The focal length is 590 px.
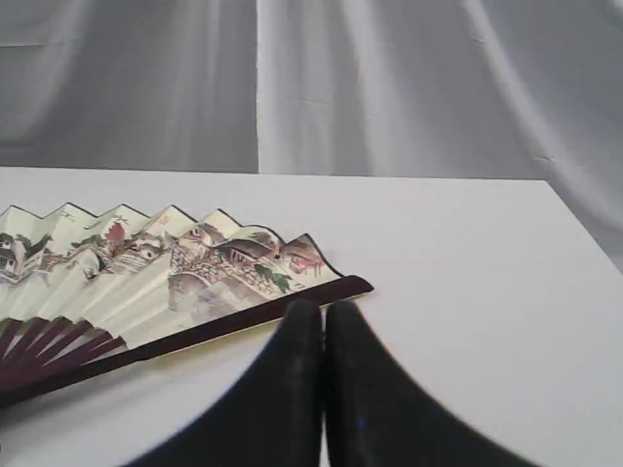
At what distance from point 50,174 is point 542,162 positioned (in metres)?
1.105

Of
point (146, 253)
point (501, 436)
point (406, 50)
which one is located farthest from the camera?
point (406, 50)

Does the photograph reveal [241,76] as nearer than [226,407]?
No

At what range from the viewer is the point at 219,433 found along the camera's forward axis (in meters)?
0.070

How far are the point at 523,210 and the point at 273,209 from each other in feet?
0.908

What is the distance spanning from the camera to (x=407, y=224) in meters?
0.620

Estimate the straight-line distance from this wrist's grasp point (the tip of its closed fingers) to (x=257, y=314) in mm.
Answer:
346

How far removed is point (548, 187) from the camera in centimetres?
70.7

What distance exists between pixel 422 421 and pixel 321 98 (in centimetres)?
131.1

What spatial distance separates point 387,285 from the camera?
0.521 metres

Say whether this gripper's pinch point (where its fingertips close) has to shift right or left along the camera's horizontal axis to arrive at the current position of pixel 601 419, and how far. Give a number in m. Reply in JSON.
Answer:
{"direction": "right", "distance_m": 0.184}

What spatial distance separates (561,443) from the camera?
36.9cm

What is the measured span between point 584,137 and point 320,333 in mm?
1443

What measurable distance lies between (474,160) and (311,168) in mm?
390

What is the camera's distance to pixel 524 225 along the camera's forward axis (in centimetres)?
62.2

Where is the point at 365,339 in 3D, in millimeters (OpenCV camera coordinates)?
(9, 17, 98)

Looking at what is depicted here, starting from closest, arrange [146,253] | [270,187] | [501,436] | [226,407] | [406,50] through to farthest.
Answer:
[226,407] → [501,436] → [146,253] → [270,187] → [406,50]

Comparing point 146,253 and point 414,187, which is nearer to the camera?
point 146,253

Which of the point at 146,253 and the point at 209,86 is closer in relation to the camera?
the point at 146,253

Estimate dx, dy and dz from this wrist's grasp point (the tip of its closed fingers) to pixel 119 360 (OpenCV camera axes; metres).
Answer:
(-0.128, 0.060, 0.275)

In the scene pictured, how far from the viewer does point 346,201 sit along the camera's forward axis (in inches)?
26.34

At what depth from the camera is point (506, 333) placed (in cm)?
46.3

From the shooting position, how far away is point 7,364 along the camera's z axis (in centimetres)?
40.2

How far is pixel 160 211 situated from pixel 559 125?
105.6 centimetres

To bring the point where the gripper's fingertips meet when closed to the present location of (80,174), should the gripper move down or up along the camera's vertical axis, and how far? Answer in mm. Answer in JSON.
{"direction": "up", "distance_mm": 96}

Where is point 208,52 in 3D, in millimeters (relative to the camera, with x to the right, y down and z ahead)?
(-230, -406, 1311)

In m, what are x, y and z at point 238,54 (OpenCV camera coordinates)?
(-0.163, -0.401, 1.307)
